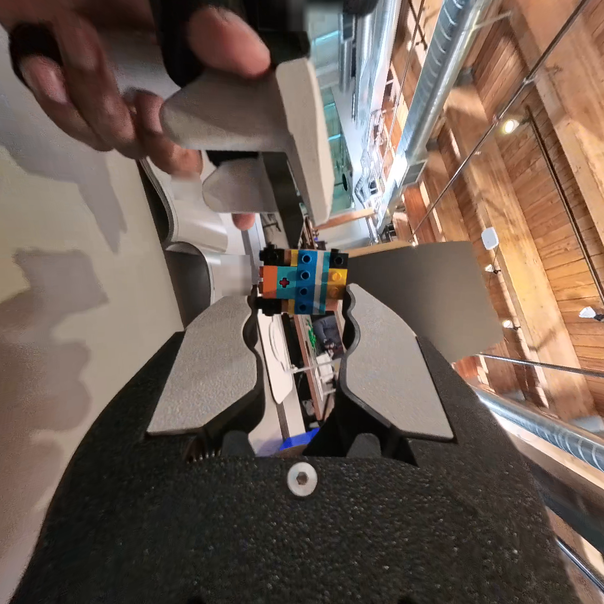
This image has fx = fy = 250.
What is the distance between the camera and point 462,181?
a) 1767cm b) 204cm c) 860cm d) 419cm
d
What is the distance between the camera and point 523,317?
a) 302cm b) 495cm
a
What is the distance between the camera and point 8,152?
a) 20cm b) 14cm c) 9cm
b
What is the distance between the camera and point 450,562? Roughly is fine.
4cm.
What is the distance between the camera and point 218,221?
a) 35cm b) 23cm
a
What is the distance between the camera and point 135,475?
a) 20cm b) 5cm c) 10cm
b
